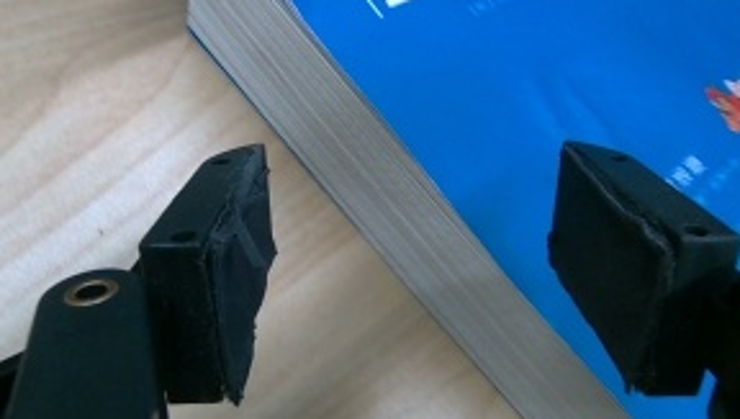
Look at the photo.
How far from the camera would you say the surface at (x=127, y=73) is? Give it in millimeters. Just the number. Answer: 154
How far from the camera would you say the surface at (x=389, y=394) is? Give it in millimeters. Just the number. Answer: 134
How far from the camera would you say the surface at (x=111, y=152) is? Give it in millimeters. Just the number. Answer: 142
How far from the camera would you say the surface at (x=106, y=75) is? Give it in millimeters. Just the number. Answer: 152
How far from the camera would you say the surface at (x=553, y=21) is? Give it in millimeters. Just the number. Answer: 153
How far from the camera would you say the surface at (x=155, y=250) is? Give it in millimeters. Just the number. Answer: 73
